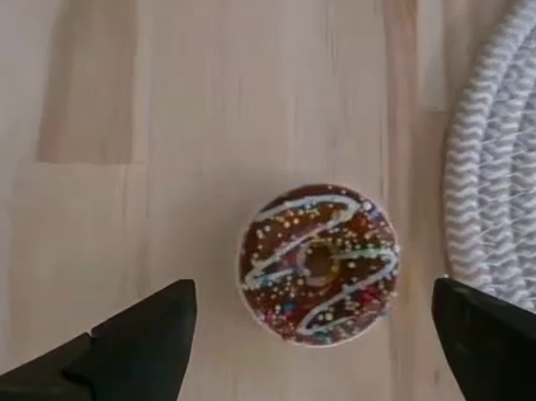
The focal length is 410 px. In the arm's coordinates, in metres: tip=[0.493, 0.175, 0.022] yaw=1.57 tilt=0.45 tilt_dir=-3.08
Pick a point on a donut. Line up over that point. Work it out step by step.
Donut: at (318, 260)
Going straight down, the gripper lands at: (320, 293)
Error right in the picture ≈ -0.001 m
Error up in the picture ≈ 0.009 m
Picture right, in the arm's axes = (cos(yaw), sin(yaw)) = (cos(1.57), sin(1.57)) = (0.001, 1.000)
Picture up, in the arm's axes = (-sin(yaw), cos(yaw)) = (-1.000, 0.001)
Move = error right * picture right + error up * picture up = -0.001 * (0.001, 1.000) + 0.009 * (-1.000, 0.001) = (-0.009, -0.001) m
Goal = tip + move = (0.493, 0.175) + (-0.009, -0.001) = (0.484, 0.174) m
Distance to move = sqrt((-0.009)^2 + (-0.001)^2) = 0.009 m
Lined up to begin with (within 0.02 m)? 0.009 < 0.02, so yes
